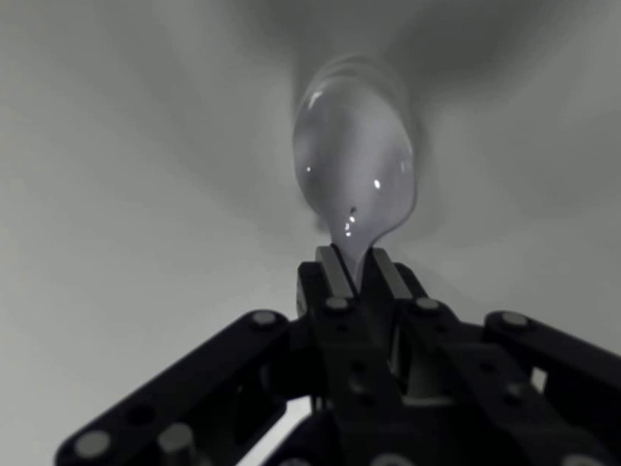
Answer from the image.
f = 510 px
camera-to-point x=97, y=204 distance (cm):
17.4
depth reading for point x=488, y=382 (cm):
9.6
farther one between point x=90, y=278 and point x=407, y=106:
point x=90, y=278
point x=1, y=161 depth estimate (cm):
16.7
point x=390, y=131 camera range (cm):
15.7
